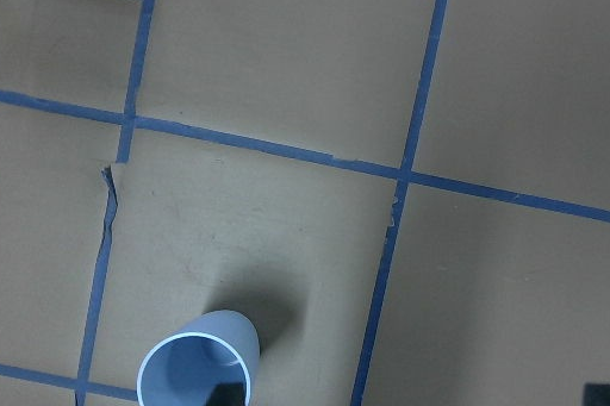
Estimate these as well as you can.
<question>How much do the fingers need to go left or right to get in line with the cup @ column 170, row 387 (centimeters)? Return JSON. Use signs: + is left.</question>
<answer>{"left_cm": 16.2}</answer>
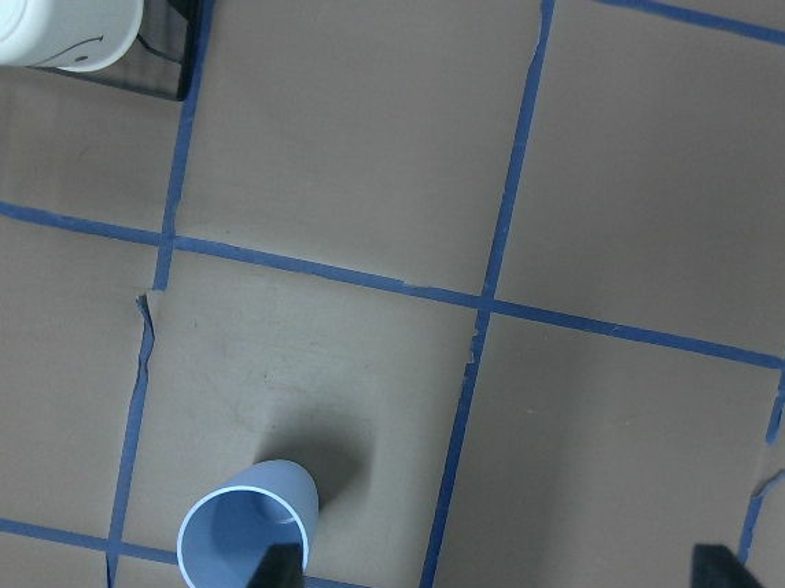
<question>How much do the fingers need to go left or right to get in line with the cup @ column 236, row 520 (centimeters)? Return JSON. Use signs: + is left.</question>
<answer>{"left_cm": 16.1}</answer>
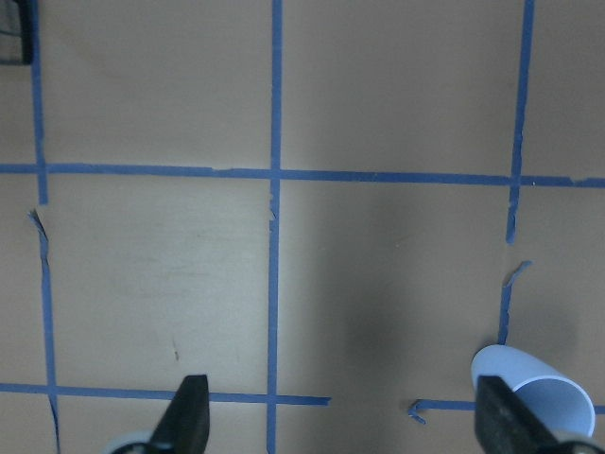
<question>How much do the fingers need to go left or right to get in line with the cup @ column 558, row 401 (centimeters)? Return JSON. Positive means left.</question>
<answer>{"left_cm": -21.5}</answer>
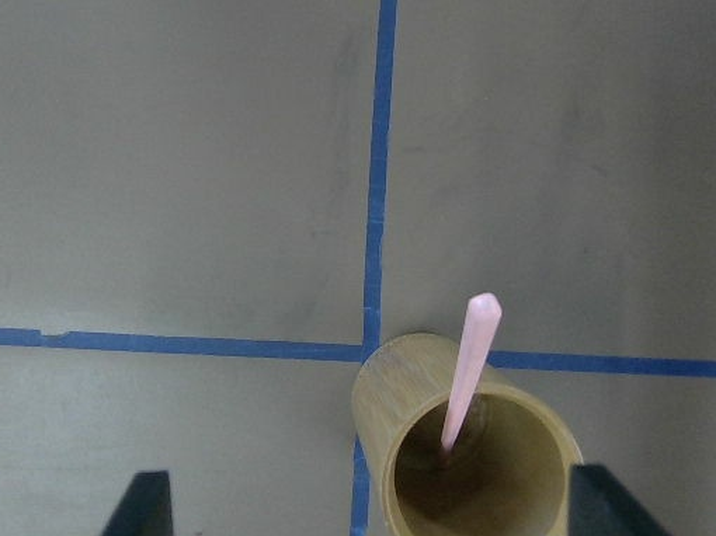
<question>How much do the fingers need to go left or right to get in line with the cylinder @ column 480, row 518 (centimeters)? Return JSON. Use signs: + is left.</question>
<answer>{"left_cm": -6.3}</answer>
